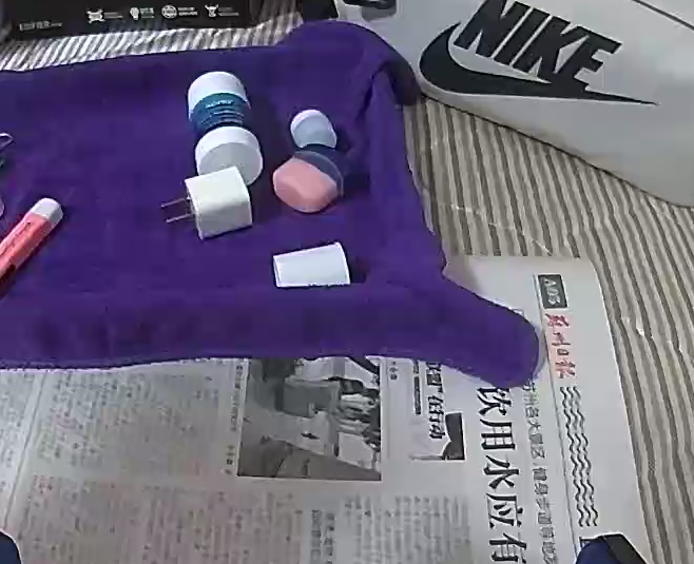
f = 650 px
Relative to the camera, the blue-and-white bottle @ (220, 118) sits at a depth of 34.7 centimetres.
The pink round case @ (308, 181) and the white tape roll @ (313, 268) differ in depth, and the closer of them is the white tape roll.
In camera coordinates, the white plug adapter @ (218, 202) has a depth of 32.0 centimetres.
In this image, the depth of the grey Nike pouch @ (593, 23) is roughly 33.2 centimetres.
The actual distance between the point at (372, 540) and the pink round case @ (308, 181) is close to 18.6 centimetres.
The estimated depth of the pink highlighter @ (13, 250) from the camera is 31.3 centimetres.
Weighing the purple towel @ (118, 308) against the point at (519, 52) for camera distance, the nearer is the purple towel @ (118, 308).
